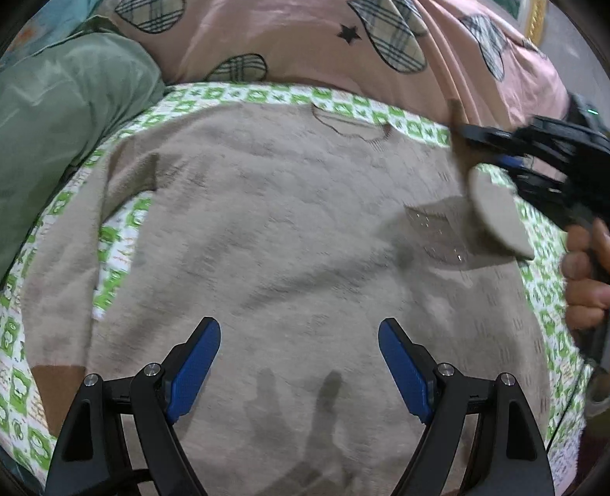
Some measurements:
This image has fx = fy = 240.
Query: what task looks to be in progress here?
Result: It looks like a garment is being folded on a bed using grippers.
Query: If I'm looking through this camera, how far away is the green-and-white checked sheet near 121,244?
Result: 7.3 inches
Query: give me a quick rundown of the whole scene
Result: A grey-brown long-sleeved top is laid out on a green-and-white patterned sheet, with one sleeve bent down along the left side. A green pillow and pink bedding with plaid patches sit behind it. Two black gripper jaws with blue pads are at the bottom, and a hand holds another black device on the right.
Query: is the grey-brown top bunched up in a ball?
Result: No, it's spread out mostly flat.
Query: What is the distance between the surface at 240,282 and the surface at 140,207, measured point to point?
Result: 6.0 inches
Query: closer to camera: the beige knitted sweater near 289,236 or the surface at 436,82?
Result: The beige knitted sweater near 289,236
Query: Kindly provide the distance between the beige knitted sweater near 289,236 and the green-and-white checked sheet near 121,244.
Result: 6.6 inches
